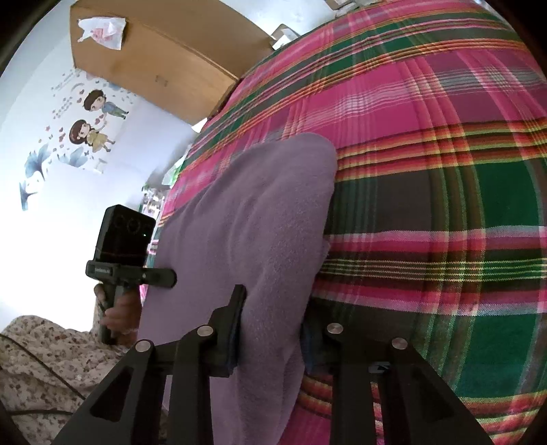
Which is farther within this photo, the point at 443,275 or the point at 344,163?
the point at 344,163

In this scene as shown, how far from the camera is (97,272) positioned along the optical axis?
0.186m

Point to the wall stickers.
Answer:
(82,134)

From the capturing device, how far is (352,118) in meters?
0.141

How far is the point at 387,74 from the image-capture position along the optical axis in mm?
125

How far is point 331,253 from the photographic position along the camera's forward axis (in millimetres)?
118

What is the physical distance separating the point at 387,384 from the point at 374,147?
0.434 feet

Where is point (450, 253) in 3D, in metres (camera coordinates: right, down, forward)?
(0.080, 0.008, 0.069)

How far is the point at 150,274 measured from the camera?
0.575 feet

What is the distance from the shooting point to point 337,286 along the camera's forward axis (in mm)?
107

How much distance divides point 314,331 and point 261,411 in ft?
0.165

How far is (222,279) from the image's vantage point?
0.420 feet

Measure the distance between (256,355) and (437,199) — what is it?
113mm

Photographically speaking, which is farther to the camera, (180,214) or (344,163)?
(180,214)

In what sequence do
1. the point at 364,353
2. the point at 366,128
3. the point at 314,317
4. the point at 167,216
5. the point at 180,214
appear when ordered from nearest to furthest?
the point at 364,353 < the point at 314,317 < the point at 366,128 < the point at 180,214 < the point at 167,216

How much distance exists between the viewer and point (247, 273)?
0.358 ft

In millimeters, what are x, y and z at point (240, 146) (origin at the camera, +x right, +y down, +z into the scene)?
(-46, -125, 278)

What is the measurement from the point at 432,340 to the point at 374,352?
0.030 m
